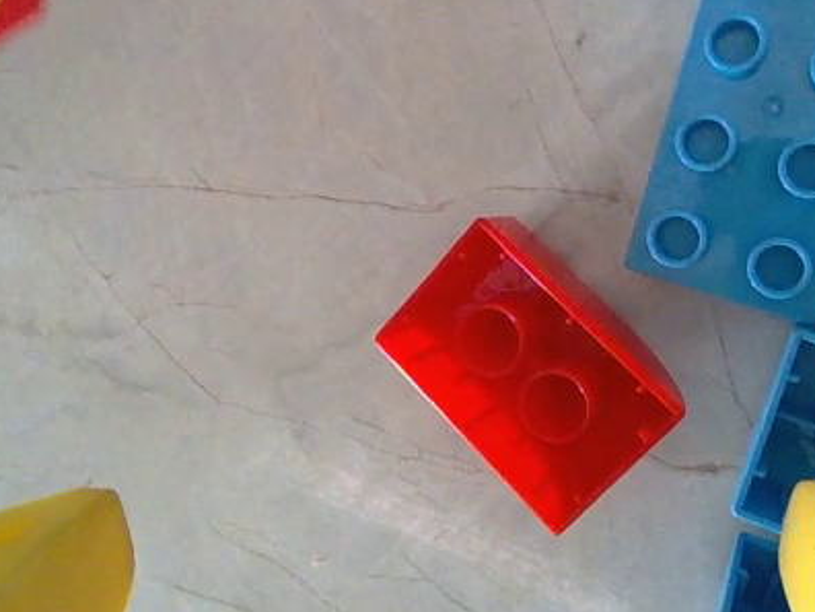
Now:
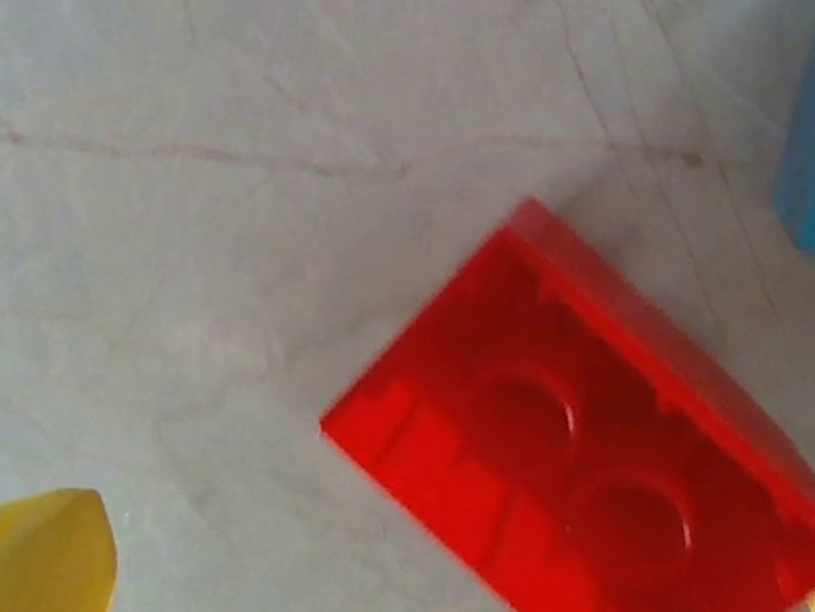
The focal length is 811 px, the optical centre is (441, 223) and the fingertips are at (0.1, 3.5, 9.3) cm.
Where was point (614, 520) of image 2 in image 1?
[547, 401]
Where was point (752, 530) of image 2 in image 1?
[627, 405]
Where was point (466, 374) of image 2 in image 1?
[460, 308]
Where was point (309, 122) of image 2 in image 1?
[387, 179]
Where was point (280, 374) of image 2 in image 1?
[359, 342]
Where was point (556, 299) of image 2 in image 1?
[509, 259]
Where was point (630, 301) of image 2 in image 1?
[569, 277]
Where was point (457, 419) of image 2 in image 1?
[457, 340]
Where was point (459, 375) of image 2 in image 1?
[457, 309]
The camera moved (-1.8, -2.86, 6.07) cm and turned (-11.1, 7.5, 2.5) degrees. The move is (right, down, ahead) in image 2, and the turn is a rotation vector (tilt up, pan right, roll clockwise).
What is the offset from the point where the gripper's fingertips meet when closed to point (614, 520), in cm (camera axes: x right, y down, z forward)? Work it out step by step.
In image 1: (547, 401)
Lens distortion: small
With the camera's turn undone = (547, 401) rotated by (11.1, -7.5, -2.5) degrees = (443, 238)
Disparity in y = 238 - 520 = -282 px
Pixels from centre = 238 - 223 = 15 px
Depth = (focal length * move down - pixels from centre * move ahead) / disparity = (811 * (-2.86) - 15 * 6.07) / (-282) = (-2319.46 - 91.05) / (-282) = -2410.51 / (-282) = 8.5 cm
Right of the camera = (x - centre x) * depth / focal length = (614 - 441) * 8.5 / 811 = 1.8 cm
Down from the camera = (y - centre y) * depth / focal length = (520 - 223) * 8.5 / 811 = 3.1 cm
Offset = (right, down, depth) - fingertips = (1.8, 3.1, 8.5) - (0.1, 3.5, 9.3) = (1.7, -0.4, -0.8) cm
Would the fingertips close on that exact spot? yes
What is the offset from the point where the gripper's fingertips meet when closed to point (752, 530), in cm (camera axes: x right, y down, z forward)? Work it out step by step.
In image 1: (627, 405)
Lens distortion: small
With the camera's turn undone = (627, 405) rotated by (11.1, -7.5, -2.5) degrees = (519, 237)
Disparity in y = 237 - 530 = -293 px
Pixels from centre = 237 - 223 = 14 px
Depth = (focal length * move down - pixels from centre * move ahead) / disparity = (811 * (-2.86) - 14 * 6.07) / (-293) = (-2319.46 - 84.98) / (-293) = -2404.44 / (-293) = 8.2 cm
Right of the camera = (x - centre x) * depth / focal length = (752 - 441) * 8.2 / 811 = 3.1 cm
Down from the camera = (y - centre y) * depth / focal length = (530 - 223) * 8.2 / 811 = 3.1 cm
Offset = (right, down, depth) - fingertips = (3.1, 3.1, 8.2) - (0.1, 3.5, 9.3) = (3.0, -0.4, -1.1) cm
Would the fingertips close on that exact spot? maybe
